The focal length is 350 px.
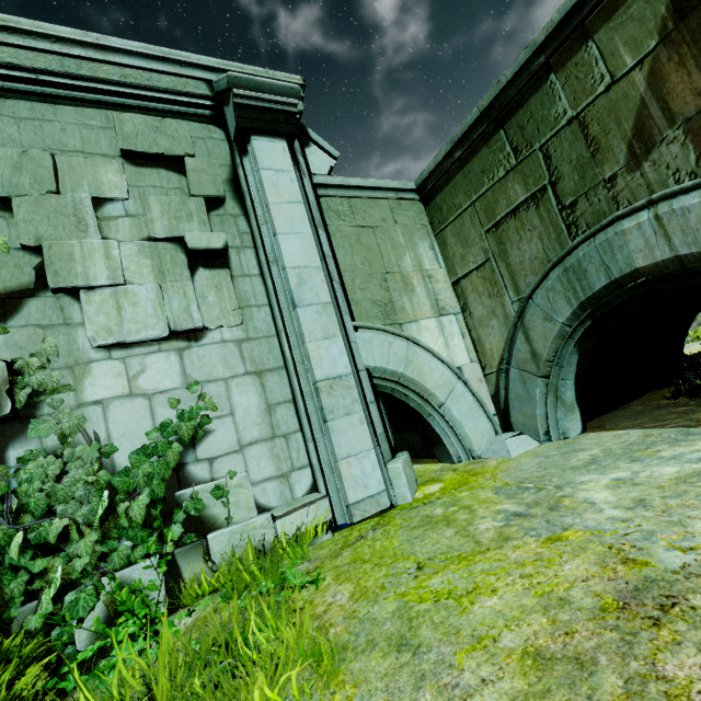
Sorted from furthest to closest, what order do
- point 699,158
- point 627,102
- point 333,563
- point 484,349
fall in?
point 484,349
point 627,102
point 699,158
point 333,563

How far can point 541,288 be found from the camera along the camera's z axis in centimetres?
465

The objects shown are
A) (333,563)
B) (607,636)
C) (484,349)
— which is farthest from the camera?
(484,349)

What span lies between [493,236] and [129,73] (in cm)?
518

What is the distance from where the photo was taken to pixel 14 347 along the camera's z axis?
3.22 meters

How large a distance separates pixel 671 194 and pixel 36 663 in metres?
6.76

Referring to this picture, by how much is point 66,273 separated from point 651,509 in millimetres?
5300

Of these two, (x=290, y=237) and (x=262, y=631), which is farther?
(x=290, y=237)

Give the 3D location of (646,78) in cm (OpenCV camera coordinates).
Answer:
(294, -270, 348)

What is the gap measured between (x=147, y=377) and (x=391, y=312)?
343 centimetres

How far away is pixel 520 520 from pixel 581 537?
0.52 metres

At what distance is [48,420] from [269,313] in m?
2.35

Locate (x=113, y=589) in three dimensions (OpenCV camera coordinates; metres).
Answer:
(-1.92, 1.94, 2.84)

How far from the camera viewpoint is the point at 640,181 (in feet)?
12.0

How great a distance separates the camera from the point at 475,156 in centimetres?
532

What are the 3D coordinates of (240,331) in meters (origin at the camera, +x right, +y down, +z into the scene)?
(-1.30, -0.23, 4.13)

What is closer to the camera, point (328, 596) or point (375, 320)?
point (328, 596)

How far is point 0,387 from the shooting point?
2977 mm

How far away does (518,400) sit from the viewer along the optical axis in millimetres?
5219

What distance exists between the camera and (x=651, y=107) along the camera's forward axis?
349 cm

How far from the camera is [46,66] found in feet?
12.5

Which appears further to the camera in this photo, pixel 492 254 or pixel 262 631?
pixel 492 254

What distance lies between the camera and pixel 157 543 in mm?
3225
